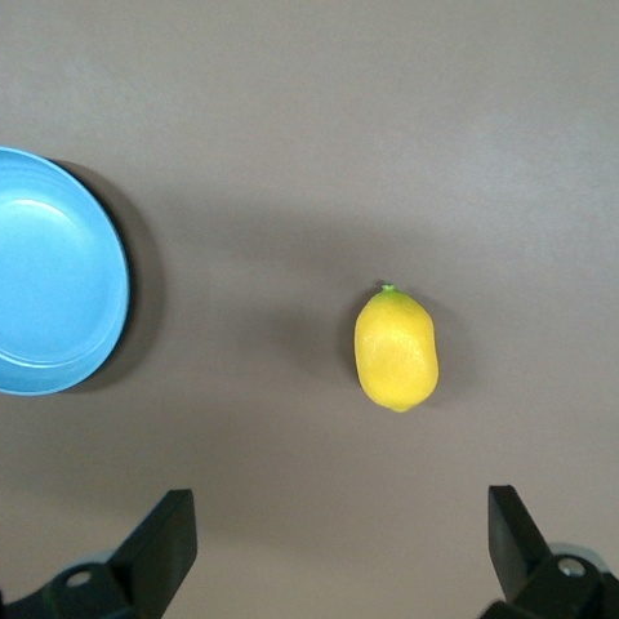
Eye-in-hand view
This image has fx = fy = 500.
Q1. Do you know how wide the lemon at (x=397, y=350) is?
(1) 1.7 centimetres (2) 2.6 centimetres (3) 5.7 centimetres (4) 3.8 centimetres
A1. 3

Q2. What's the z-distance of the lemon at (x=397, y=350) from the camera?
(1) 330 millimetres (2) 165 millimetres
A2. 1

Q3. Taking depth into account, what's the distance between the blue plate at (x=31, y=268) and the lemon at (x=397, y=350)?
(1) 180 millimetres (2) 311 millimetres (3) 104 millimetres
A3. 2

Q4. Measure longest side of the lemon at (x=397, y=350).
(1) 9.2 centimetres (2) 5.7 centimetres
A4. 1

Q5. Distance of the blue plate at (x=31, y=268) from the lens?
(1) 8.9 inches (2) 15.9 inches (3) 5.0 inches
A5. 2

